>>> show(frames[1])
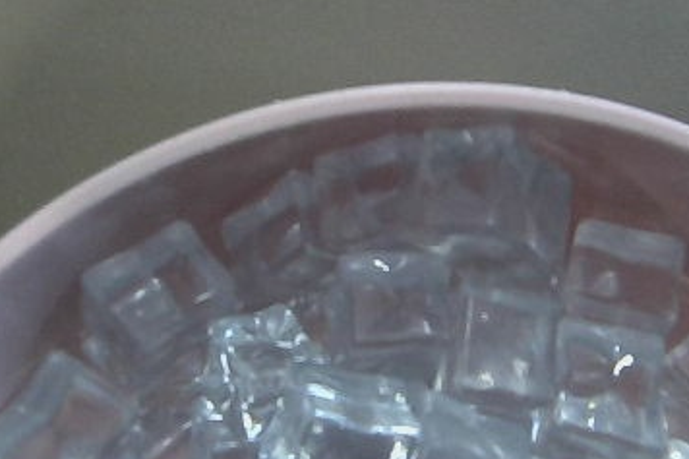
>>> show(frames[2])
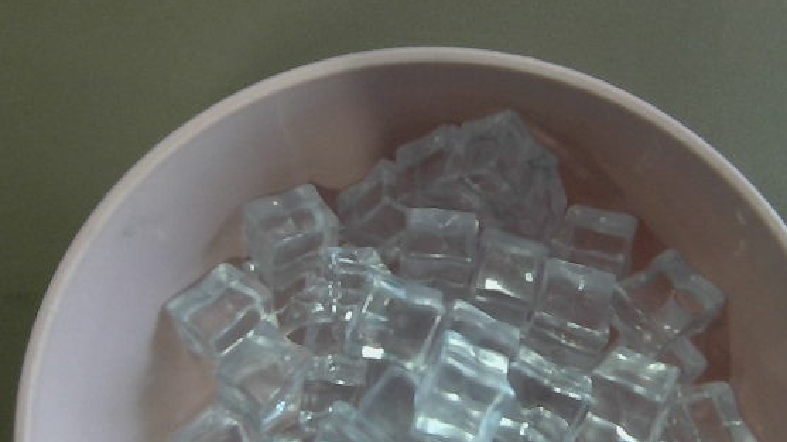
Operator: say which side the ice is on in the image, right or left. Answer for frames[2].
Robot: left
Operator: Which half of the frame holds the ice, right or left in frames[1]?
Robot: right
